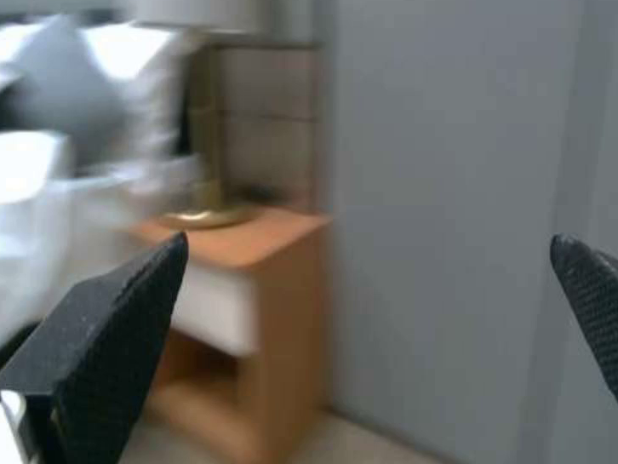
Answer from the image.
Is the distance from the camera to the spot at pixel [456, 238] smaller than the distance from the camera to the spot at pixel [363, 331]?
Yes.

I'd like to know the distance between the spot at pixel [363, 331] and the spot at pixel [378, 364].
Around 7.9cm.

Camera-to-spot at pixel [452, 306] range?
Around 94.7cm.

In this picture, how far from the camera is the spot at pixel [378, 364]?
Around 110.2cm.

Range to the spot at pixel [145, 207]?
Around 106.5cm.

